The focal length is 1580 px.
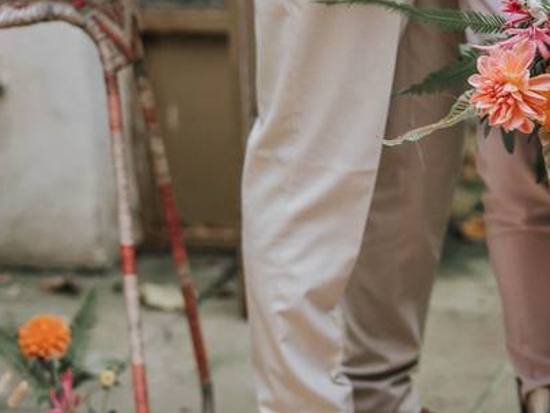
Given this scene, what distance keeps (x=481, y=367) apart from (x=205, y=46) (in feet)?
3.74

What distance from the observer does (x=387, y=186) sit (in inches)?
103

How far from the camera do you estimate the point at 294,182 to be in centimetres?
246

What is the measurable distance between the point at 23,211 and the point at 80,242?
0.54ft

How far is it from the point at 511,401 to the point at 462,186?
150 cm

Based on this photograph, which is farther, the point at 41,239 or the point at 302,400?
the point at 41,239

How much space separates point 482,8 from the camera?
2367 mm

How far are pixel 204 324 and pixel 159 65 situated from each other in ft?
2.40

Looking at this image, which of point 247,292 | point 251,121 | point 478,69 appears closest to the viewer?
point 478,69

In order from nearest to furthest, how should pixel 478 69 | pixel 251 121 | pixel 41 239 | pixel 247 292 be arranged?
pixel 478 69
pixel 247 292
pixel 251 121
pixel 41 239

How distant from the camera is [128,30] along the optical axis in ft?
8.81

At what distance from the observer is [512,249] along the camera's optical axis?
2.51m

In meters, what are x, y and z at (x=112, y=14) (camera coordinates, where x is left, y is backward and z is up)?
(0.27, -2.66, 0.32)

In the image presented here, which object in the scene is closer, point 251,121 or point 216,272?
point 251,121

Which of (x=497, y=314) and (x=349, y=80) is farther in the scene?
(x=497, y=314)

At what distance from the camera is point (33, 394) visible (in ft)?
9.65

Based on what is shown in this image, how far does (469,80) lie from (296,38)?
0.35m

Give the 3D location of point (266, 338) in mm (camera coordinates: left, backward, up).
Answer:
(13, -2534, -213)

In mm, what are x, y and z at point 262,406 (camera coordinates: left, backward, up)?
(20, -2587, -329)

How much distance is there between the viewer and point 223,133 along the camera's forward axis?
401cm

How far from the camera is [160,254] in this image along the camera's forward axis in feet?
13.5

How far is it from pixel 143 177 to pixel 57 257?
30 cm

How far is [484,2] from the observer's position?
2.37 metres
